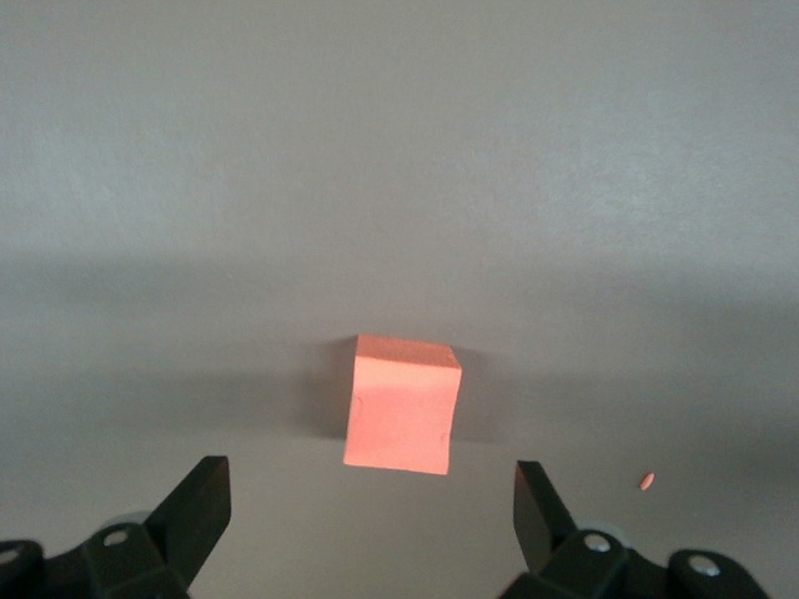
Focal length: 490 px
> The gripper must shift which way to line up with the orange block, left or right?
right
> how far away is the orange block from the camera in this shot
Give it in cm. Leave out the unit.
26
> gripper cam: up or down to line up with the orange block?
up
